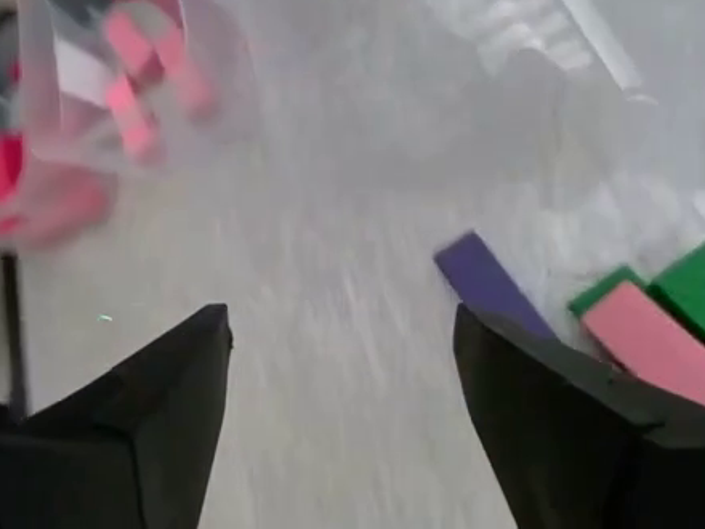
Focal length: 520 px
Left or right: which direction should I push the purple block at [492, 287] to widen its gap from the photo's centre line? right
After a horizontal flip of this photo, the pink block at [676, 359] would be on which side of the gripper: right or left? left
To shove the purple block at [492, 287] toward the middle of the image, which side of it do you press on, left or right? right
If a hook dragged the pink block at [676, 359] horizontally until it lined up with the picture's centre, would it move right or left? left
